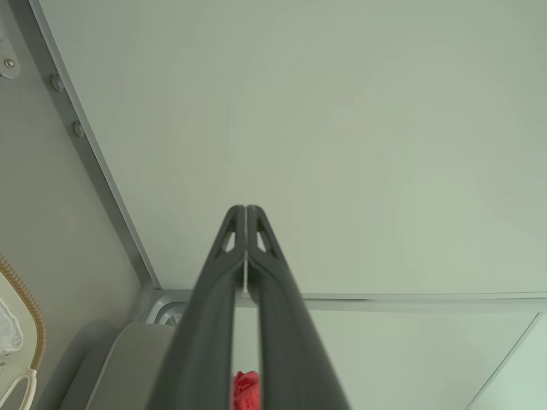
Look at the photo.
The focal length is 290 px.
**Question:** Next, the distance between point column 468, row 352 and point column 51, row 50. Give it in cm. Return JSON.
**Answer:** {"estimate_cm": 139}

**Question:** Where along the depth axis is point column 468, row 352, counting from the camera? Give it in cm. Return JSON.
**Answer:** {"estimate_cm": 98}

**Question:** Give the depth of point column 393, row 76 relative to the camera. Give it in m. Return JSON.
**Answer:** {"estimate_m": 0.51}

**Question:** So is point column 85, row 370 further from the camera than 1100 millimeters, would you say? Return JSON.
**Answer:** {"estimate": false}

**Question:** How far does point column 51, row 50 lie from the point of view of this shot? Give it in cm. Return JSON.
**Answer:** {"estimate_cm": 50}

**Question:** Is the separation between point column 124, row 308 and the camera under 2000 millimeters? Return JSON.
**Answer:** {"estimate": true}

